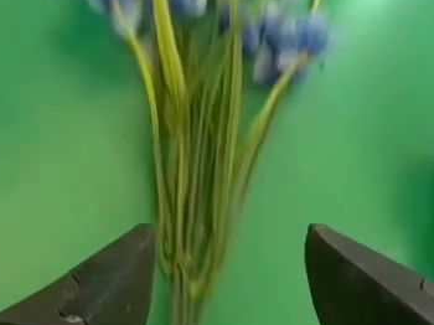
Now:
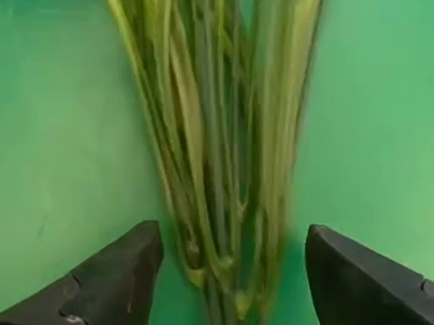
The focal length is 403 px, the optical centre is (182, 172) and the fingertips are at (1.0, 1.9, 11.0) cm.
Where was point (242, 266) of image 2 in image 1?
[198, 265]
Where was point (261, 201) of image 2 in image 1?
[214, 227]
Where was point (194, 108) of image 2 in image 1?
[185, 171]
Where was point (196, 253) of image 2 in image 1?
[170, 252]
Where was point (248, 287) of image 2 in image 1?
[199, 278]
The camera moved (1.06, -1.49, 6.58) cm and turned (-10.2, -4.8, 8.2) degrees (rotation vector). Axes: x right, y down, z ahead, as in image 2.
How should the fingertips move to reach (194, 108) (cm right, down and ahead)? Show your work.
In image 1: (185, 171)
Lens distortion: small
Corrected for the turn = (185, 171) rotated by (10.2, 4.8, -8.2) degrees = (214, 96)
Disparity in x = 214 - 194 = 20 px
Pixels from centre = 214 - 182 = 32 px
Depth = (focal length * move right - pixels from centre * move ahead) / disparity = (403 * 1.06 - 32 * 6.58) / 20 = (427.18 - 210.56) / 20 = 216.62 / 20 = 10.8 cm
Right of the camera = (x - centre x) * depth / focal length = (194 - 182) * 10.8 / 403 = 0.3 cm
Down from the camera = (y - centre y) * depth / focal length = (108 - 172) * 10.8 / 403 = -1.7 cm
From the fingertips = (right, down, depth) - fingertips = (0.3, -1.7, 10.8) - (1.0, 1.9, 11.0) = (-0.7, -3.6, -0.2) cm
Between the fingers? no
